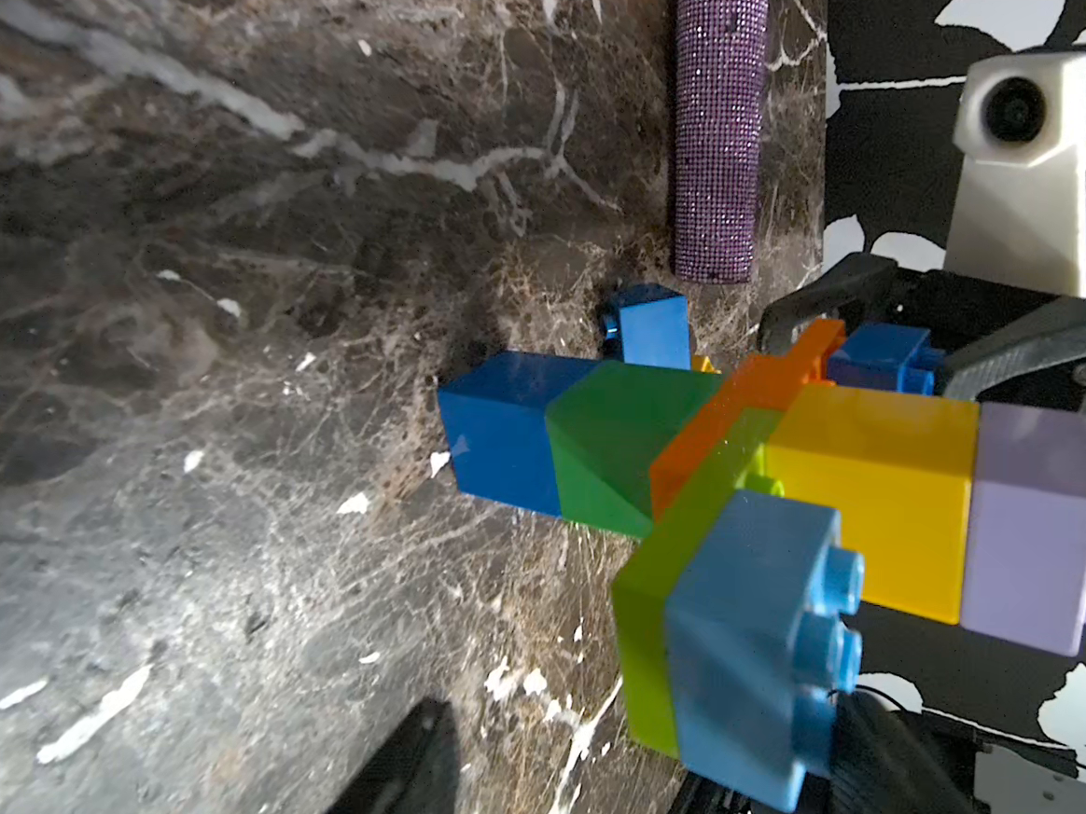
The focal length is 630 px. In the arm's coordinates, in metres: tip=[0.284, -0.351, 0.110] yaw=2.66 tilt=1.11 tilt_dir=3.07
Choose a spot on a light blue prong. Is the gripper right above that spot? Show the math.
Light blue prong: at (754, 645)
Spot straight below the gripper: (265, 586)
Error right in the image ≈ 0.003 m
Error up in the image ≈ 0.013 m, ignoring height (the point only appears below the landing spot because of the viewpoint)
Image right, in the arm's axes = (cos(yaw), sin(yaw)) = (cos(2.66), sin(2.66)) = (-0.886, 0.463)
Image up, in the arm's axes = (-sin(yaw), cos(yaw)) = (-0.463, -0.886)
Move = error right * image right + error up * image up = 0.003 * (-0.886, 0.463) + 0.013 * (-0.463, -0.886) = (-0.009, -0.010) m
Target = tip + move = (0.284, -0.351) + (-0.009, -0.010) = (0.275, -0.361) m
Distance to move = sqrt((-0.009)^2 + (-0.010)^2) = 0.013 m
Lined up (within 0.02 m)? 0.013 < 0.02, so yes
